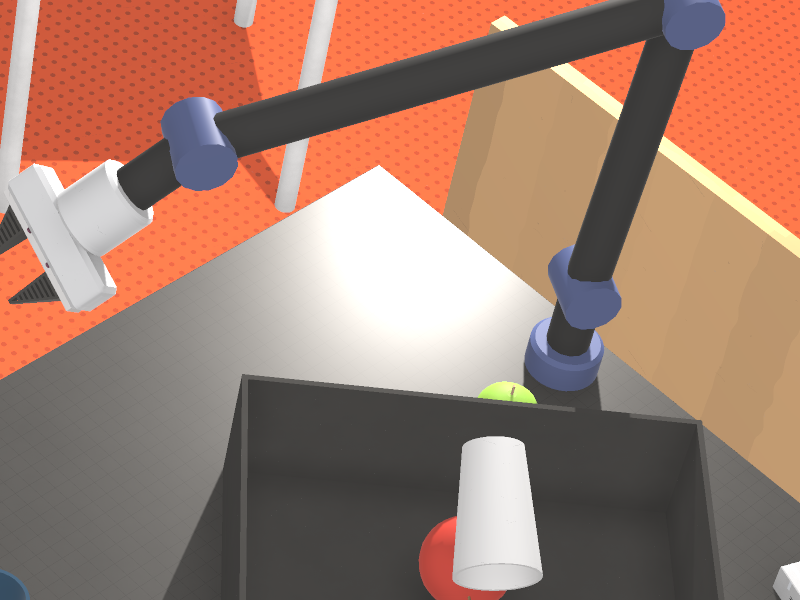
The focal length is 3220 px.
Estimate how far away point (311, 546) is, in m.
2.752
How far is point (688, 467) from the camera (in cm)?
278.3
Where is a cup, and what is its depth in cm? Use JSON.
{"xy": [495, 518], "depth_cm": 262.1}
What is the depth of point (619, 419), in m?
2.763
